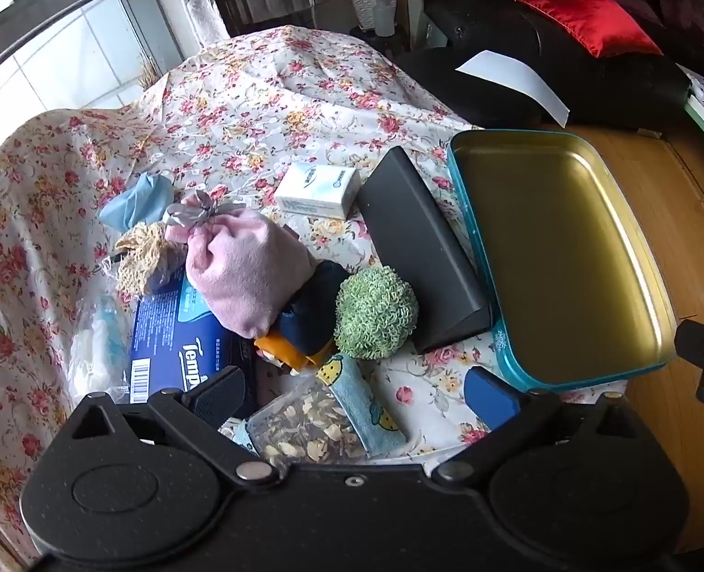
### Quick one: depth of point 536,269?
approximately 304mm

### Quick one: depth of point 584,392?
approximately 265mm

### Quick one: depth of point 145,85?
approximately 946mm

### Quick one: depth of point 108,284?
approximately 342mm

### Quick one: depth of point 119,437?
approximately 61mm

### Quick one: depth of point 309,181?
approximately 326mm

